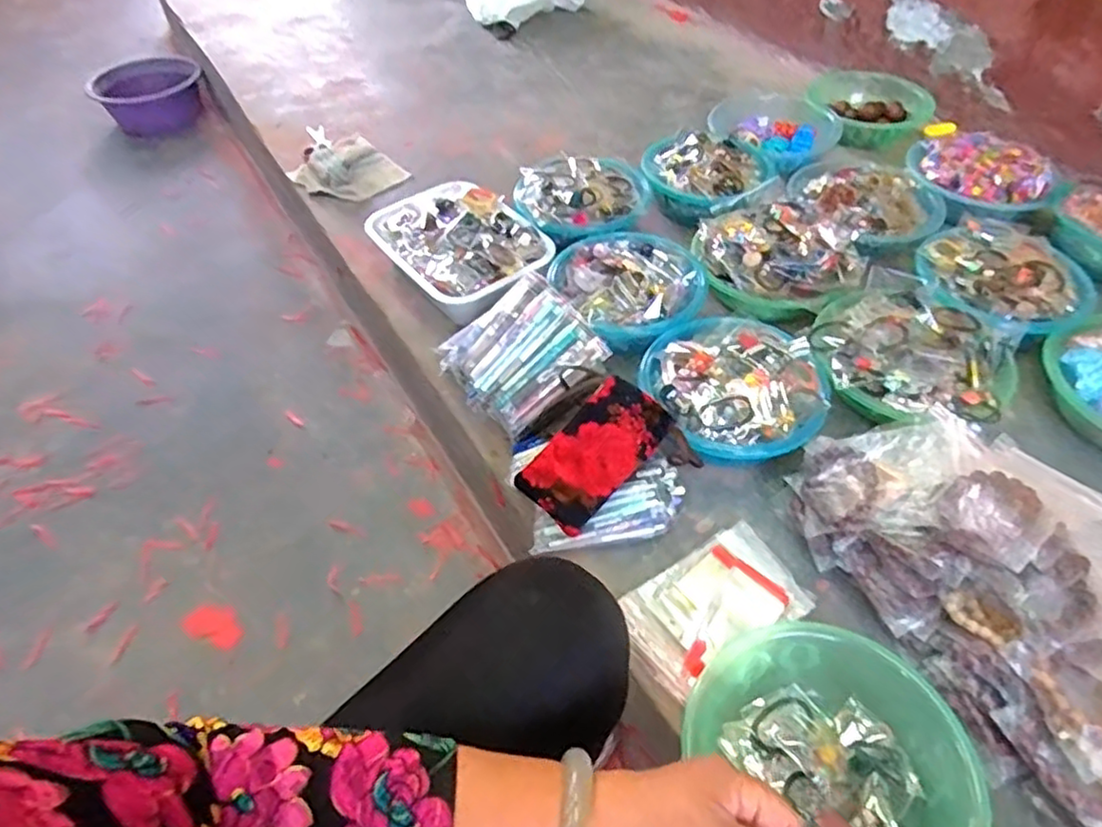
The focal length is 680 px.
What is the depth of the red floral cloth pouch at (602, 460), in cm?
75.8
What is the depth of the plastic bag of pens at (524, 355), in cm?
87.0
